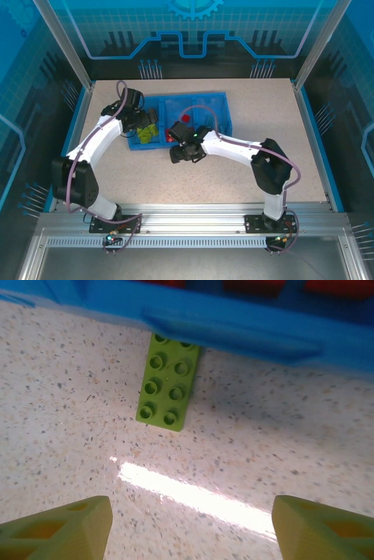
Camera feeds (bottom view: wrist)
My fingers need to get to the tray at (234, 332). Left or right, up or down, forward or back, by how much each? right: 1.8 cm, up: 6.4 cm and forward: 3.3 cm
